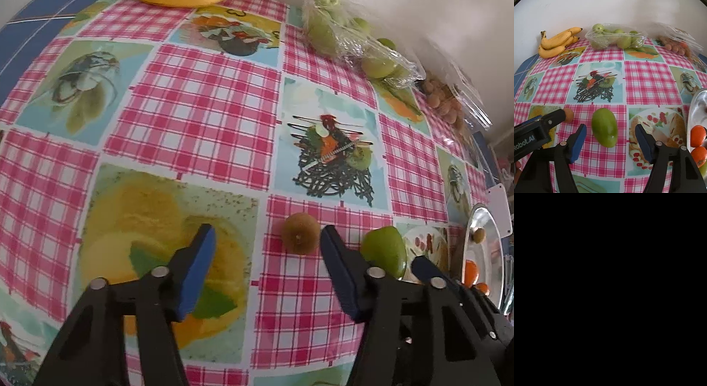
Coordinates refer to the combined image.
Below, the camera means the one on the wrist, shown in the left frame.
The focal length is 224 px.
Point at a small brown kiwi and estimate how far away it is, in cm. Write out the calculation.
Position in the image: (299, 233)
Endpoints: (299, 212), (299, 255)
Size in the image = 255 − 212 = 43 px
Real size ≈ 2.6 cm
Distance = focal length × real size ÷ size in the image = 224 × 2.6 ÷ 43 = 13.5 cm
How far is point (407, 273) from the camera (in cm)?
16.1
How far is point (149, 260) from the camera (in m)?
0.110
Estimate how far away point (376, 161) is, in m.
0.199
